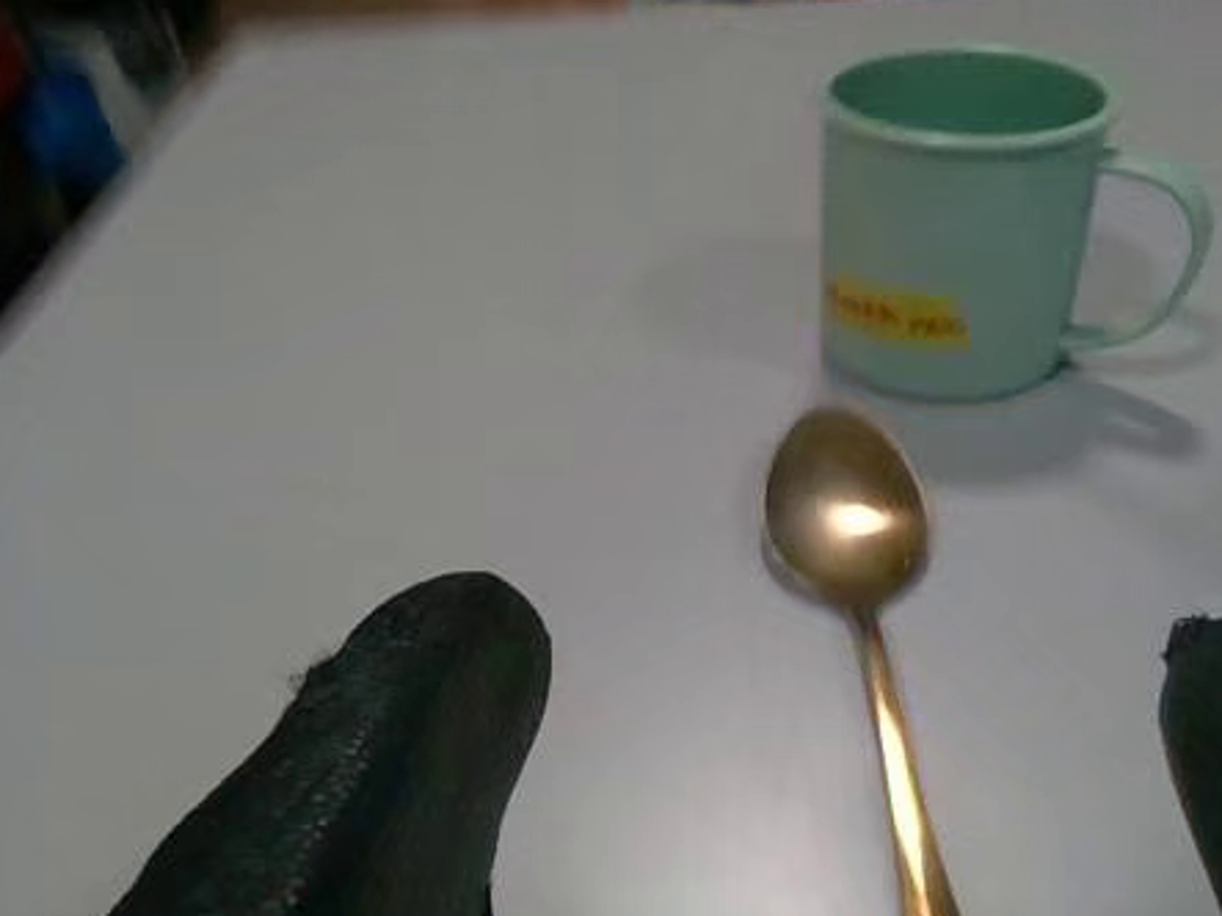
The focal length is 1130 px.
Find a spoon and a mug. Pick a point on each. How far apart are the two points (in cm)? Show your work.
Spoon: at (845, 506), depth ≈ 28.1 cm
Mug: at (966, 158), depth ≈ 28.8 cm
Difference in the image plane ≈ 9.5 cm
Depth difference = 28.8 - 28.1 = 0.7 cm
Straight-line distance = √(difference in the image plane² + depth difference²) = √(9.5² + 0.7²) = 9.5 cm
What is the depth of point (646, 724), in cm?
25.0
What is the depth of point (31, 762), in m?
0.249
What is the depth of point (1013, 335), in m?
0.325
